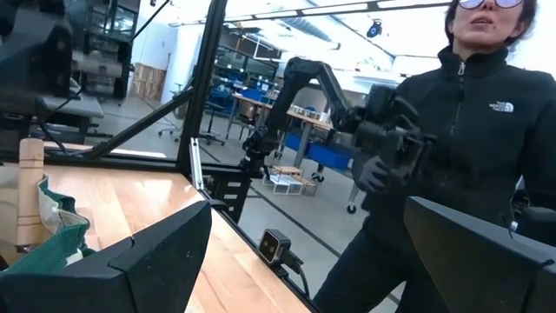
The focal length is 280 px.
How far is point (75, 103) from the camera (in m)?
0.942
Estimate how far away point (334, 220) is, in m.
3.188
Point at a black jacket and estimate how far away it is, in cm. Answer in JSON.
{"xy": [483, 101], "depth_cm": 55.5}
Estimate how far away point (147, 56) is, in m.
4.404
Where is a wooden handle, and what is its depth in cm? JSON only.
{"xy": [31, 146], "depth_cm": 23.1}
